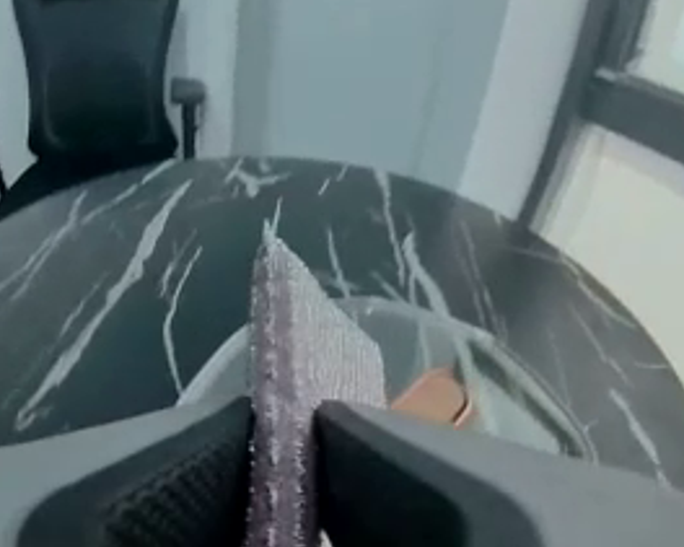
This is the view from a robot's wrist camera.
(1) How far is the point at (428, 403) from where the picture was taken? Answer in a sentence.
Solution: That's 0.225 m.
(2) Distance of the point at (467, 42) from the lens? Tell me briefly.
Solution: 0.507 m.
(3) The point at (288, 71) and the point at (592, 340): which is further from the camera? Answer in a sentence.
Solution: That's the point at (288, 71).
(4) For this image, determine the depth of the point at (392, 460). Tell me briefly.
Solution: Somewhere near 0.081 m.
